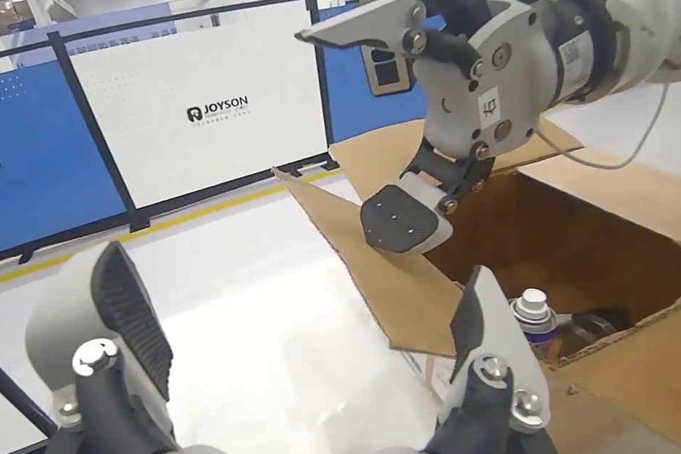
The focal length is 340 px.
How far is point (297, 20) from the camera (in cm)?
215.9
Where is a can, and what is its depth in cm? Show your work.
Position in the image: (531, 303)
Edges: (523, 292), (549, 343)
Size in the image = √((549 − 523)² + (343 − 292)²) = 57 px
Real size ≈ 4.8 cm
Distance = focal length × real size ÷ size in the image = 340 × 4.8 ÷ 57 = 28.6 cm
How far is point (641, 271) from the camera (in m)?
0.350
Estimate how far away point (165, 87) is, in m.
2.059
